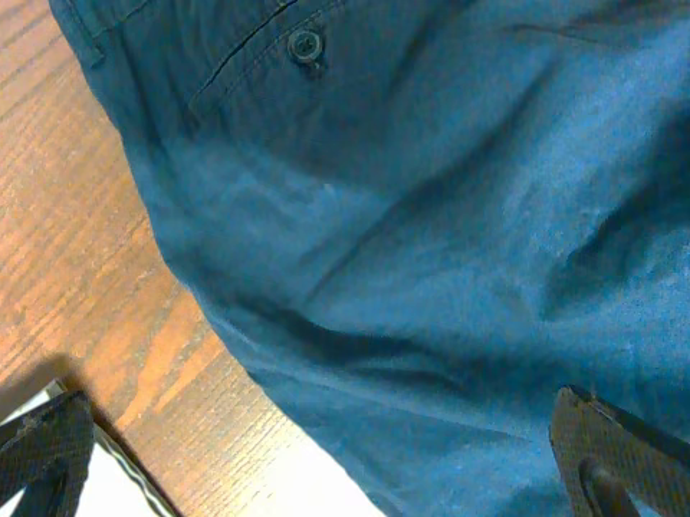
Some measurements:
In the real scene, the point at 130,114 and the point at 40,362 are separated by 6.4in, point to point.
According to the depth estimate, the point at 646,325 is 6.7in from the camera.
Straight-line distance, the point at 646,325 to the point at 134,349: 10.1in.
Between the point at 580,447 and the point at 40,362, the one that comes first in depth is the point at 580,447.
